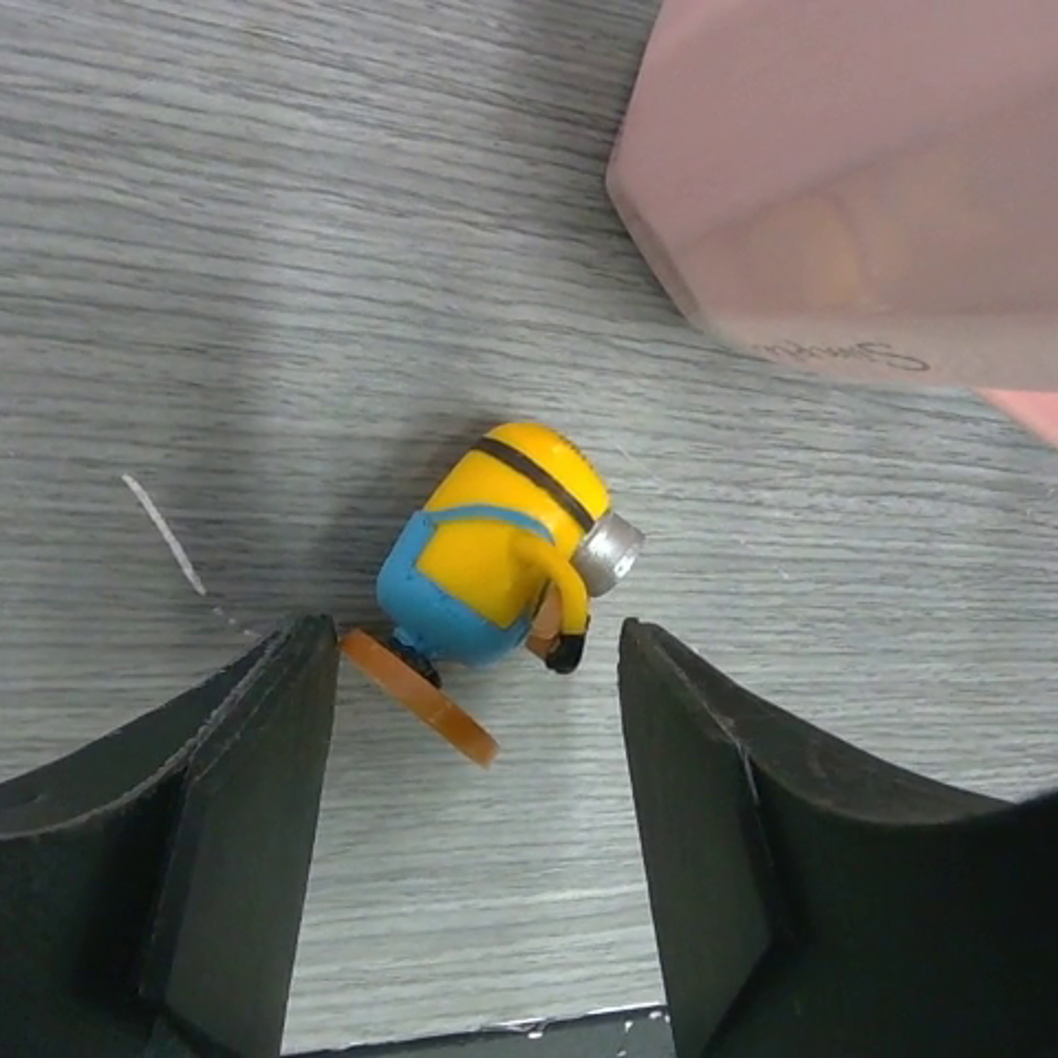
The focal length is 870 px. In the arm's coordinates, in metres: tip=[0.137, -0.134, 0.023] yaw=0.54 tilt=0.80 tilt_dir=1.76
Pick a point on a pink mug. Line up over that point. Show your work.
Pink mug: pixel (935, 192)
Where the gripper would land: (474, 639)
Gap right in the image ~ 0.024 m
Gap up in the image ~ 0.060 m
Image right, in the arm's axes = (cos(yaw), sin(yaw)) = (cos(0.54), sin(0.54)) = (0.858, 0.514)
Image up, in the arm's axes = (-sin(yaw), cos(yaw)) = (-0.514, 0.858)
Move = gap right * image right + gap up * image up = 0.024 * (0.858, 0.514) + 0.060 * (-0.514, 0.858) = (-0.010, 0.064) m
Target = tip + move = (0.137, -0.134) + (-0.010, 0.064) = (0.127, -0.070) m
Length of the move = sqrt((-0.010)**2 + 0.064**2) = 0.065 m
Lined up before moving (within 0.02 m)? 0.065 >= 0.02, so no
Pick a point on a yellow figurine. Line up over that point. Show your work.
Yellow figurine: pixel (519, 534)
Where the gripper would land: (474, 639)
Gap right in the image ~ 0.003 m
Gap up in the image ~ 0.020 m
Image right, in the arm's axes = (cos(yaw), sin(yaw)) = (cos(0.54), sin(0.54)) = (0.858, 0.514)
Image up, in the arm's axes = (-sin(yaw), cos(yaw)) = (-0.514, 0.858)
Move = gap right * image right + gap up * image up = 0.003 * (0.858, 0.514) + 0.020 * (-0.514, 0.858) = (-0.008, 0.019) m
Target = tip + move = (0.137, -0.134) + (-0.008, 0.019) = (0.129, -0.115) m
Length of the move = sqrt((-0.008)**2 + 0.019**2) = 0.021 m
Lined up before moving (within 0.02 m)? 0.021 >= 0.02, so no
